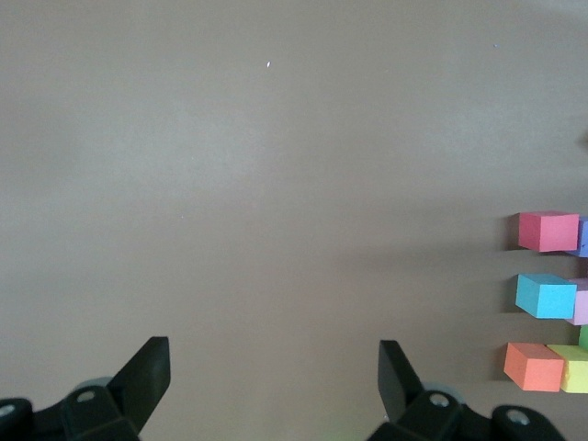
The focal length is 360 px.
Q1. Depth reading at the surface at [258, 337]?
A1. The surface at [258, 337] lies at roughly 27 inches from the camera.

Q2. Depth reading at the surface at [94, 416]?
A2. From where the picture was taken, the surface at [94, 416] is about 4 inches away.

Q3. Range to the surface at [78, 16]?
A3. From the lens, the surface at [78, 16] is about 24 inches away.

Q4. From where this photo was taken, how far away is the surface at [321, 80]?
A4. The distance between the lens and the surface at [321, 80] is 24 inches.

